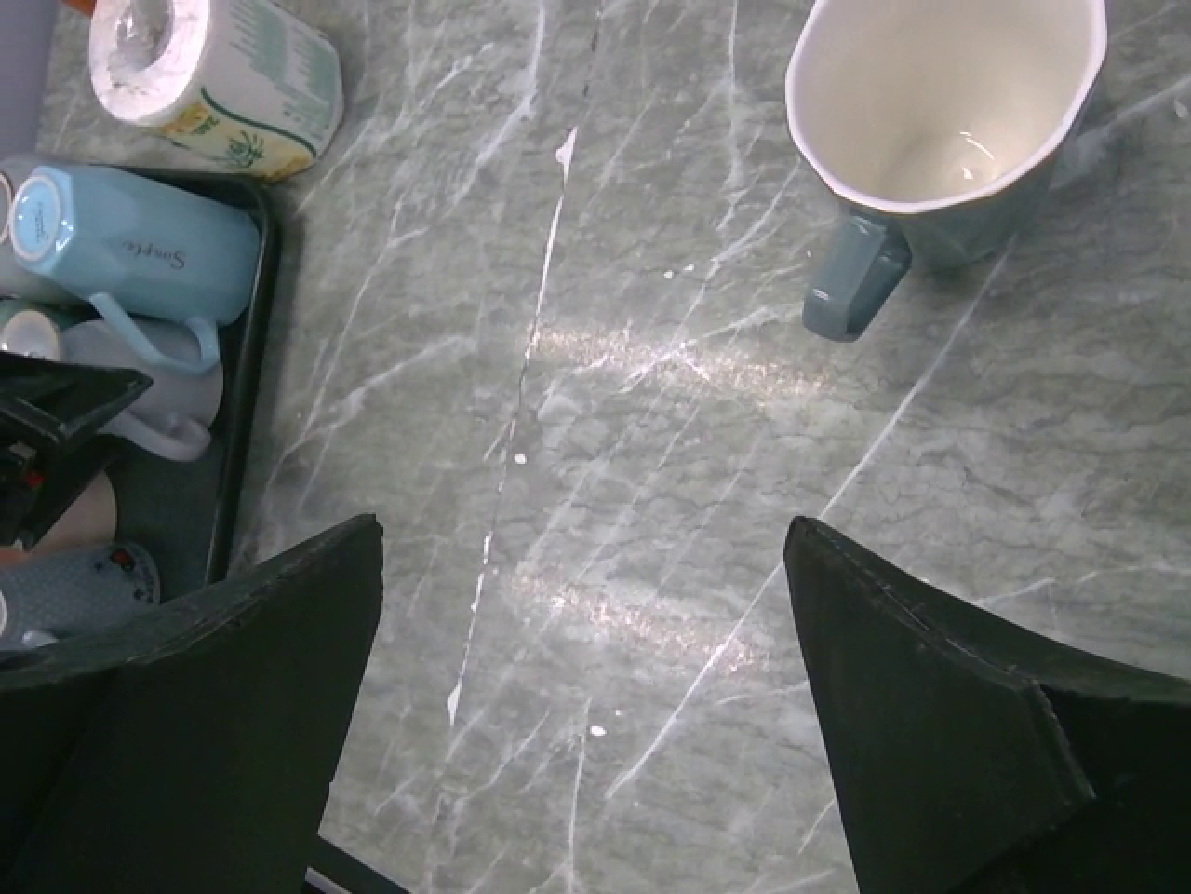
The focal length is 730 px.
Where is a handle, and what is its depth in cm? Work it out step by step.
Pixel: (866, 265)
Edge pixels: (829, 337), (886, 222)
Size in the image = √((886 − 829)² + (337 − 222)²) = 128 px
Actual size ≈ 3.8 cm
Depth = focal length × actual size ÷ size in the image = 730 × 3.8 ÷ 128 = 21.7 cm
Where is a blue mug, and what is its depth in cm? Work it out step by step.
Pixel: (131, 243)
Edge pixels: (107, 320), (154, 181)
Size in the image = √((154 − 107)² + (320 − 181)²) = 147 px
Actual size ≈ 8.5 cm
Depth = focal length × actual size ÷ size in the image = 730 × 8.5 ÷ 147 = 42.2 cm
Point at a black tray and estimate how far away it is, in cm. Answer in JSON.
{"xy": [179, 507], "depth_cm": 50.1}
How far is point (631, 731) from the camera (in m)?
0.355
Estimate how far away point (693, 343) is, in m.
0.348
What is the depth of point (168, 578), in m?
0.504
